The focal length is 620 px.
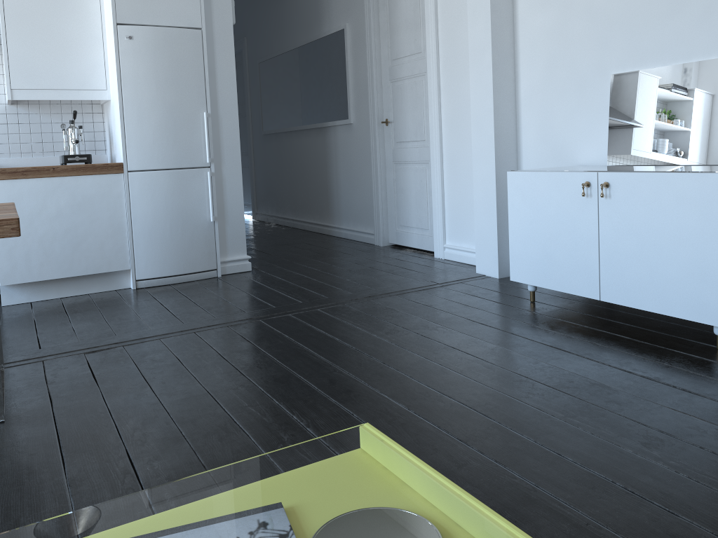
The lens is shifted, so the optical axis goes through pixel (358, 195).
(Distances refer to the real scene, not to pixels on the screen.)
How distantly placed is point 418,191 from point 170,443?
3556 millimetres

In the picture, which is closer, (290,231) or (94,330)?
(94,330)

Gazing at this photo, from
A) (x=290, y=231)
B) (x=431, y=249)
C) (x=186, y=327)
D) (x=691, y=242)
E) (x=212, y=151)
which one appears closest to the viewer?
(x=691, y=242)

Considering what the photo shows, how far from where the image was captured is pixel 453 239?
4769 millimetres

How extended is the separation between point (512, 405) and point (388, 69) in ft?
12.6

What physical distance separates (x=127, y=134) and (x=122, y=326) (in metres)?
1.45

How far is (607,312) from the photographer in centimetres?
315

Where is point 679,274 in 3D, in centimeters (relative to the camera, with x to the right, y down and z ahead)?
(134, 33, 257)

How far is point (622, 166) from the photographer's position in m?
3.50

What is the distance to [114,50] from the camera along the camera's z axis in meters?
4.15

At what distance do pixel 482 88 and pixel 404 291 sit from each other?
142 cm

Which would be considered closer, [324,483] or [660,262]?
[660,262]

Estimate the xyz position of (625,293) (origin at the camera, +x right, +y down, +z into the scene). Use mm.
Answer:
(1213, 448, 2807)

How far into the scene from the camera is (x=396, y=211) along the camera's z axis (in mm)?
5539

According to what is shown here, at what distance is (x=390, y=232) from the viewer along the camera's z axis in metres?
5.64

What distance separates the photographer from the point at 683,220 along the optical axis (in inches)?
100.0

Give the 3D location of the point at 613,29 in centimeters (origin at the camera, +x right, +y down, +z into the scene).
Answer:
(140, -92, 340)

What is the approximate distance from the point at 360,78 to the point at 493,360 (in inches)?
148

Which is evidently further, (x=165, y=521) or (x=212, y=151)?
(x=165, y=521)

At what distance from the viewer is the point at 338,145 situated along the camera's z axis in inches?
247

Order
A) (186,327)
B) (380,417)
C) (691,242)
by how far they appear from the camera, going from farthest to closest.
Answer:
(186,327) → (691,242) → (380,417)

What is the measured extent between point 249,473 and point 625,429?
21.7 feet

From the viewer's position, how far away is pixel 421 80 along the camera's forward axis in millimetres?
5052
